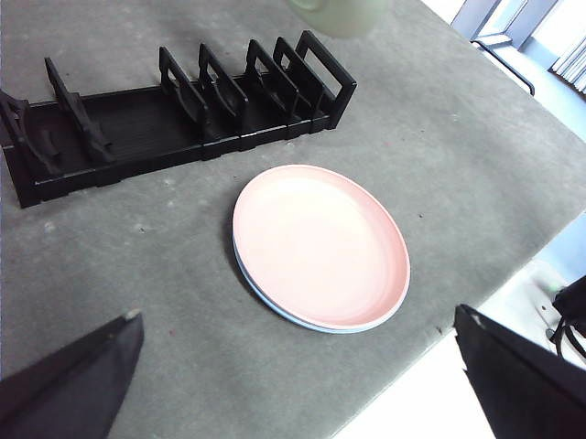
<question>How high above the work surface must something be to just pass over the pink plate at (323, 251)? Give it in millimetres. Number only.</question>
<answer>32</answer>
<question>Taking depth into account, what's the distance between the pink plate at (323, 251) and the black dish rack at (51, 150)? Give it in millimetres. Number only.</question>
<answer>298</answer>
